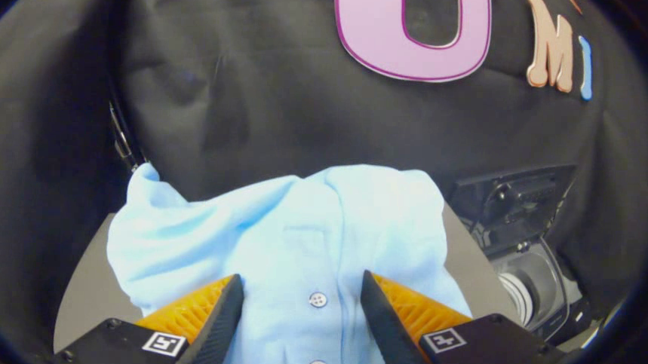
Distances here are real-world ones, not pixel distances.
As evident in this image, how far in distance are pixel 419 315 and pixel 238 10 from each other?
0.464 metres

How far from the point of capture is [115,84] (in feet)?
1.035

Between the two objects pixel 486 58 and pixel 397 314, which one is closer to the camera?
pixel 397 314

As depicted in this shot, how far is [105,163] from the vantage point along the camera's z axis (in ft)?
1.008

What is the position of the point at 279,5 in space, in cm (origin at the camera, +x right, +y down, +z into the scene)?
(-6.3, -31.8, 28.5)

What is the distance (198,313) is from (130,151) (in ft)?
1.564

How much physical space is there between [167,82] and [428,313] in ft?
1.648

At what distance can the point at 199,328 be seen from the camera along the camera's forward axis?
0.248 feet

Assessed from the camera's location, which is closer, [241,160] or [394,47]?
[394,47]

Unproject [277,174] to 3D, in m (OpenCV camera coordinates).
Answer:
(-0.095, -0.018, 0.507)

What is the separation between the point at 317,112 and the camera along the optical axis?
1.412ft

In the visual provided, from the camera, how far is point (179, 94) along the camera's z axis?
0.366 metres

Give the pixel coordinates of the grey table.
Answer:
(84, 289)

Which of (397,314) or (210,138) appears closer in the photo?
(397,314)

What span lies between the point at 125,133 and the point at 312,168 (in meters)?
0.405

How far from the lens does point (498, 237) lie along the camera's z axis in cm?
38.2

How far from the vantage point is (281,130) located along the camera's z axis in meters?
0.446

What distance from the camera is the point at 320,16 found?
305 millimetres
